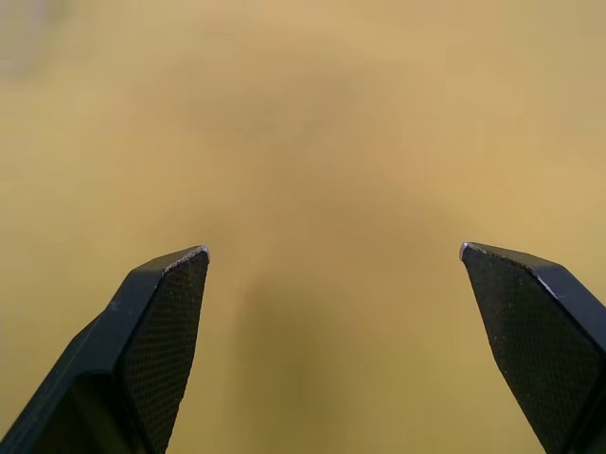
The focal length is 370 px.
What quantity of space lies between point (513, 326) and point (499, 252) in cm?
1.8

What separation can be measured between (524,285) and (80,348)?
0.268 ft

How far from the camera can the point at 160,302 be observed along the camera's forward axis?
70 millimetres

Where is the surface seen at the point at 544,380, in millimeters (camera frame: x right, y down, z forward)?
(45, 29, 69)

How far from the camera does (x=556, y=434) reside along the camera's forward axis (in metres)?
0.066

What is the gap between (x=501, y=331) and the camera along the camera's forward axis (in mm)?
83

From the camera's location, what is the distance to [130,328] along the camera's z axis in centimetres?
6.1

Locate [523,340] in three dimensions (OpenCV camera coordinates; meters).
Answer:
(0.045, 0.024, 0.075)

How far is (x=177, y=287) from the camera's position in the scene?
0.260 ft

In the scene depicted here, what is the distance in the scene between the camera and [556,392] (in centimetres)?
6.6

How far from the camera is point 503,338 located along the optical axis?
3.27 inches

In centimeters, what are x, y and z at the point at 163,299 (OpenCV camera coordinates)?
(-2.7, 1.5, 7.1)

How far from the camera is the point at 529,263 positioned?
74 millimetres

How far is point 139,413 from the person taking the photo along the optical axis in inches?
2.40
